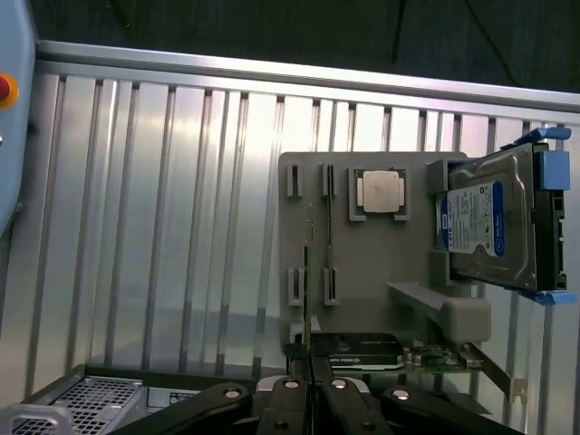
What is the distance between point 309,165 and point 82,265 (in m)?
0.266

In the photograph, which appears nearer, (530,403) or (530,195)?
(530,195)

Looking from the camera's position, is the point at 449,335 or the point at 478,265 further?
the point at 478,265

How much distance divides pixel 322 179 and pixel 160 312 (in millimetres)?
223

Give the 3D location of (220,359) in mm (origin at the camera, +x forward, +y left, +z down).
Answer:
(380, 73, 147)

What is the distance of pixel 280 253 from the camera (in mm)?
381

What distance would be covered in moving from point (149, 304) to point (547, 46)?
5.281 ft

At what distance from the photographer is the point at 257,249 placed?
385 millimetres

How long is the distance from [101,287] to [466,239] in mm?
369

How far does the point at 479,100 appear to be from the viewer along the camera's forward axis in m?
0.404

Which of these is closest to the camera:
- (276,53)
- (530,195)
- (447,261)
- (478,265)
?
(530,195)

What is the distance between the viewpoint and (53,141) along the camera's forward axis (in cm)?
38.2

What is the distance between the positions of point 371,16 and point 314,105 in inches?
42.94

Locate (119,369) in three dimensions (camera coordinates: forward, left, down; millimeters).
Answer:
(373, 179, 156)

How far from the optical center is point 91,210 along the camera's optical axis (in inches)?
14.98

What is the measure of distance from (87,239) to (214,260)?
138mm

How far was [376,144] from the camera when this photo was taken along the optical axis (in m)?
0.392

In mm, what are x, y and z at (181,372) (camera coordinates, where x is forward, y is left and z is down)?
(377, 114, 160)

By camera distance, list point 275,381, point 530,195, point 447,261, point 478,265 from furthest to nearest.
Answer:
point 447,261, point 478,265, point 530,195, point 275,381

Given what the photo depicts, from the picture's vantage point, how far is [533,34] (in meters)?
1.298

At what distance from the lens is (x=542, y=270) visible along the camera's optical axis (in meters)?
0.238

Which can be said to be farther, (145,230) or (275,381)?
(145,230)

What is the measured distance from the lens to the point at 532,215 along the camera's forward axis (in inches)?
9.45
